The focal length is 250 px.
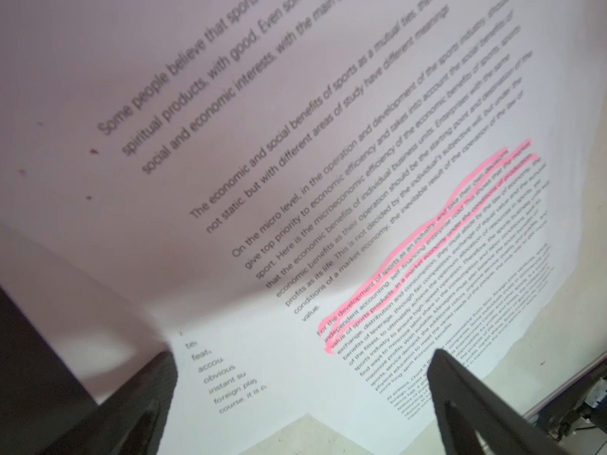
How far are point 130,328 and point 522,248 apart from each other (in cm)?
21.9

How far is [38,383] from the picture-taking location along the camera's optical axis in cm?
8.2

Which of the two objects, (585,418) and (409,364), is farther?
(585,418)

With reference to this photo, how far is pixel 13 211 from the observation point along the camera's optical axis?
0.213 feet

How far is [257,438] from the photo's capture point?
0.132m

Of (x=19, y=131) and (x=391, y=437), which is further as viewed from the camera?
(x=391, y=437)

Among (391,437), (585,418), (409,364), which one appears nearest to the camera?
(409,364)

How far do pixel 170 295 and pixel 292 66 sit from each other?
3.27 inches

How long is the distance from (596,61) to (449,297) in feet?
0.452

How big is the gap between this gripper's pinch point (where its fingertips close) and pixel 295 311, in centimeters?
2.4

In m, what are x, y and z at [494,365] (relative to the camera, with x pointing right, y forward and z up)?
(0.156, 0.214, -0.105)

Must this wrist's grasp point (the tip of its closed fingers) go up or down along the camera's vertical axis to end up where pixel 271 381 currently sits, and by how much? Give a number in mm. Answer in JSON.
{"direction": "down", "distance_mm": 19}

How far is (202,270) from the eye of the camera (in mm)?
91

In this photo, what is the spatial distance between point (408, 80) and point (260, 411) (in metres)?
0.153

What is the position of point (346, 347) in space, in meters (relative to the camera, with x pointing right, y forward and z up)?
(0.022, 0.135, -0.059)

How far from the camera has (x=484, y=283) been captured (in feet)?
0.543

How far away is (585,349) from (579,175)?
0.811 ft

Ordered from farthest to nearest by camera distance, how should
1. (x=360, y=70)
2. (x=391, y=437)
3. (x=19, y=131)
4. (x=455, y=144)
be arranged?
(x=391, y=437) > (x=455, y=144) > (x=360, y=70) > (x=19, y=131)

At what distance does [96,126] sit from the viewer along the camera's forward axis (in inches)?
2.60

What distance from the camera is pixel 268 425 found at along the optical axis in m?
0.132

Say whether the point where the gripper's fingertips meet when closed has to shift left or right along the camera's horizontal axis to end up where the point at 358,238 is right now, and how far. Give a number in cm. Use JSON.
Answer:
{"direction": "right", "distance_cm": 2.8}

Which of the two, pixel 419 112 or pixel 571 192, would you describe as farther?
pixel 571 192

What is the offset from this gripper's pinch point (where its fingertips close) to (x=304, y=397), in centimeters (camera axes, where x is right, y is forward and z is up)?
(0.4, 4.1, -3.4)

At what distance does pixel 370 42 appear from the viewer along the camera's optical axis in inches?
3.42

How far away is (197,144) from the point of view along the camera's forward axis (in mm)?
77

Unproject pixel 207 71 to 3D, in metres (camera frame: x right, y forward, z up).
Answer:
(-0.028, 0.072, 0.042)

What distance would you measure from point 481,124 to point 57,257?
0.554 ft
